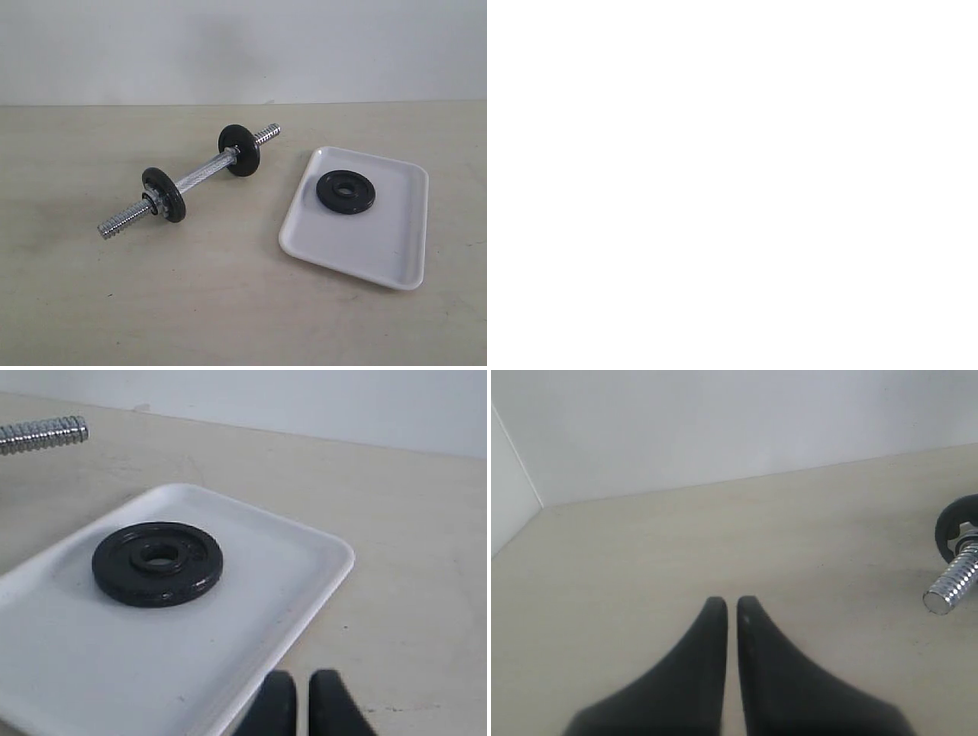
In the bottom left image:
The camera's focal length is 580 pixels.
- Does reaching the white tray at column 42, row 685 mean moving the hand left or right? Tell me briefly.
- left
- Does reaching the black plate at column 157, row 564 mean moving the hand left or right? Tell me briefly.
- left
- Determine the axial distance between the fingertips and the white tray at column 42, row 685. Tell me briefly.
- About 188 mm.
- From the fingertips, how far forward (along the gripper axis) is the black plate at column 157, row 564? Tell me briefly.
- Close to 308 mm.
